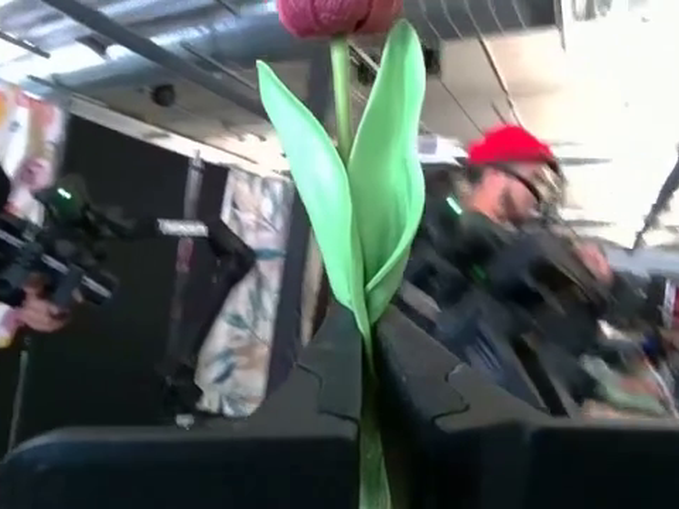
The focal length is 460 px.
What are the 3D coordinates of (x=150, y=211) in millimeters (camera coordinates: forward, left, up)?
(2558, 1085, 248)

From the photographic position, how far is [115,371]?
2561 millimetres

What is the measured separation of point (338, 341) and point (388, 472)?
0.026 m

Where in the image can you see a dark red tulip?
[338,14]

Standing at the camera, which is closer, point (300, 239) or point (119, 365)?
point (300, 239)

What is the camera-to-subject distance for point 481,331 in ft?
0.981

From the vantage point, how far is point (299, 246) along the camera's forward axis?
741mm

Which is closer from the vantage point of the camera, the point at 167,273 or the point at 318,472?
the point at 318,472

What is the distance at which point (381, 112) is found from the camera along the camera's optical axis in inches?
4.04

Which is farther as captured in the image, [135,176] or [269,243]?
[269,243]

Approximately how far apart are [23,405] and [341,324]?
2.654 m

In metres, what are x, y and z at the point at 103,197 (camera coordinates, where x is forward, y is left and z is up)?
(2.259, 1.205, 0.293)

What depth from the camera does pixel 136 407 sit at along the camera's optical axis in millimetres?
2739

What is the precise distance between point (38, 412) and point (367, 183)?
106.88 inches

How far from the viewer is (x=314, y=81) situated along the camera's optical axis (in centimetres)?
75.5

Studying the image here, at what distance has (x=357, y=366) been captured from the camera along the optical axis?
74mm

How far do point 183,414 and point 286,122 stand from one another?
35.05 inches

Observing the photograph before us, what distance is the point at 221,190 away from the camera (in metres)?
3.002
